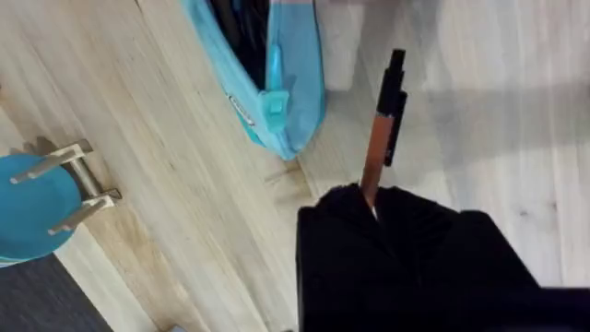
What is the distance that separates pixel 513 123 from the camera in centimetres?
30.1

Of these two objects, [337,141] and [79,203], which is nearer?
[337,141]

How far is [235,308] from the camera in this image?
1.557 feet

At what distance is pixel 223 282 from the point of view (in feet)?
1.50

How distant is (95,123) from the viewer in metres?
0.38

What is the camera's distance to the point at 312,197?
37.3cm

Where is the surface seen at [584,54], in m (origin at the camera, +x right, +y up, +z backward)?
(0.234, 0.092, -0.269)

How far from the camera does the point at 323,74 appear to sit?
30.2 cm

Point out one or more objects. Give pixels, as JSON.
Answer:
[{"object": "orange pen", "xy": [380, 138]}]

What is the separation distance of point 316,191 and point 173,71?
0.19 m

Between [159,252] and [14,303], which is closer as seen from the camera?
[159,252]

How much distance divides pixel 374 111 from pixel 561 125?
6.36 inches

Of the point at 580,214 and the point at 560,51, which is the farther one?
the point at 580,214

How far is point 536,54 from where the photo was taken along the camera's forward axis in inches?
10.84

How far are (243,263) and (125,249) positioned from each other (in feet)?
0.56

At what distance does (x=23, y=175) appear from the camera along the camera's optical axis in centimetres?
35.5

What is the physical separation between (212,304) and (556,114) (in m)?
0.46

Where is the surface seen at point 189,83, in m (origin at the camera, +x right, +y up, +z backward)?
(-0.105, 0.087, -0.342)
